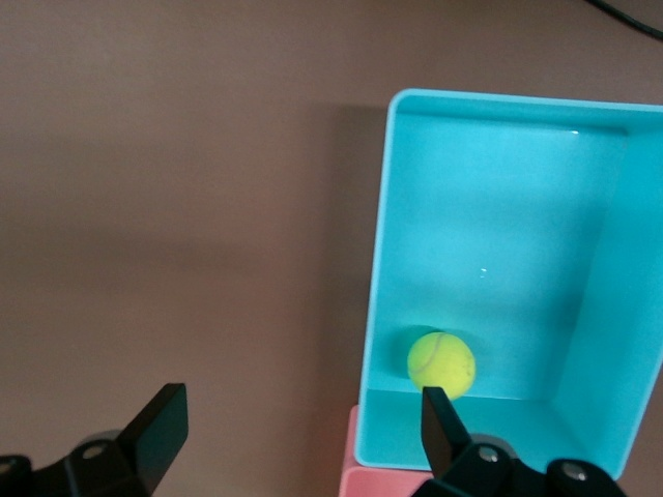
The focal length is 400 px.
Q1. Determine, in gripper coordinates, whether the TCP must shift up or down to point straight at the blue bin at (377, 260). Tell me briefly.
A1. It's up.

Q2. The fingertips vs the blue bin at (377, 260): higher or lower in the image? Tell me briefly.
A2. In the image, the fingertips appear lower than the blue bin at (377, 260).

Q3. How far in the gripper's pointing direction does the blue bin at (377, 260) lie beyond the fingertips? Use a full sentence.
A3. Measured along the approach axis, the fingertips are short of the blue bin at (377, 260) by 5.7 in.

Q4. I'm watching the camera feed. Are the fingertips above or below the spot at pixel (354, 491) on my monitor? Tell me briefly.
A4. The fingertips appear above the spot at pixel (354, 491) in the camera image.

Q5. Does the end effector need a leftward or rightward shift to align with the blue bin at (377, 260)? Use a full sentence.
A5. The blue bin at (377, 260) is positioned to the gripper's right.

